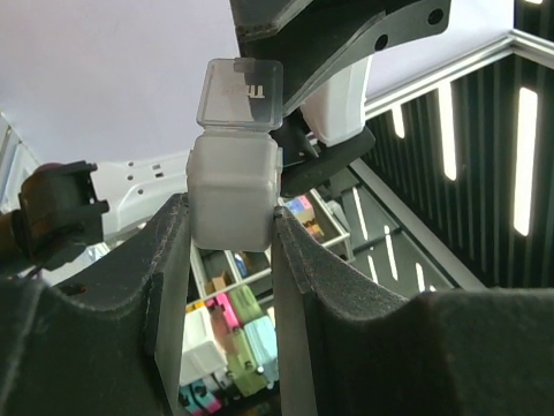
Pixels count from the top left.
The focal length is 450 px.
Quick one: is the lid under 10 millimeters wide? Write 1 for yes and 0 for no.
0

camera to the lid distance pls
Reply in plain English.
Along the camera's viewing axis, the lid is 152 millimeters out.

